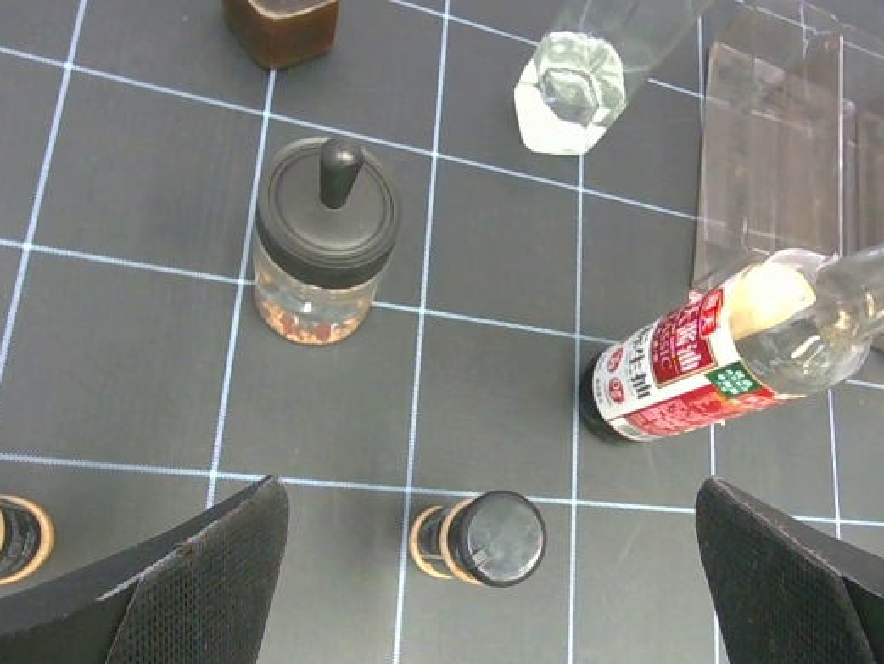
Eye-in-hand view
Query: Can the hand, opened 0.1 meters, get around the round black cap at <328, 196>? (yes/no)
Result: Yes
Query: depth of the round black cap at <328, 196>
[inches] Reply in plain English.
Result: Seen from the camera, the round black cap at <328, 196> lies at a depth of 11 inches.
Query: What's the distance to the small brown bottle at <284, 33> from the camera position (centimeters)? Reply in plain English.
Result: The distance between the lens and the small brown bottle at <284, 33> is 37 centimeters.
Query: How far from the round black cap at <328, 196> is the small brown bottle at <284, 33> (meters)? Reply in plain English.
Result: The small brown bottle at <284, 33> and the round black cap at <328, 196> are 0.17 meters apart.
